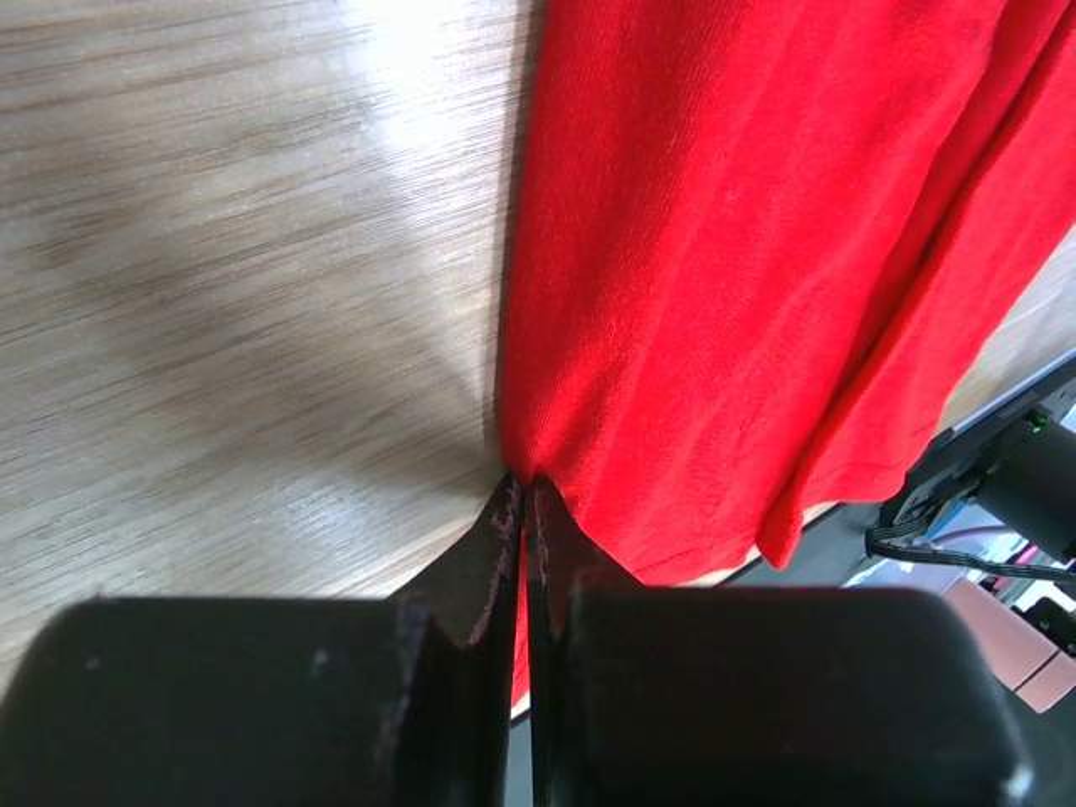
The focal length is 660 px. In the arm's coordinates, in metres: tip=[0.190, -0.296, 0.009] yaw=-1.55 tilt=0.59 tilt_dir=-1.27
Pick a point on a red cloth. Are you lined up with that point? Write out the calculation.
Red cloth: at (794, 202)
Going straight down, the gripper lands at: (523, 485)
Offset right in the image ≈ 0.069 m
Offset up in the image ≈ 0.051 m
Image right, in the arm's axes = (cos(yaw), sin(yaw)) = (cos(-1.55), sin(-1.55)) = (0.021, -1.000)
Image up, in the arm's axes = (-sin(yaw), cos(yaw)) = (1.000, 0.021)
Move = offset right * image right + offset up * image up = 0.069 * (0.021, -1.000) + 0.051 * (1.000, 0.021) = (0.052, -0.068) m
Target = tip + move = (0.190, -0.296) + (0.052, -0.068) = (0.242, -0.364) m
Distance to move = sqrt(0.052^2 + (-0.068)^2) = 0.086 m
Lined up (within 0.02 m)? 0.086 >= 0.02, so no
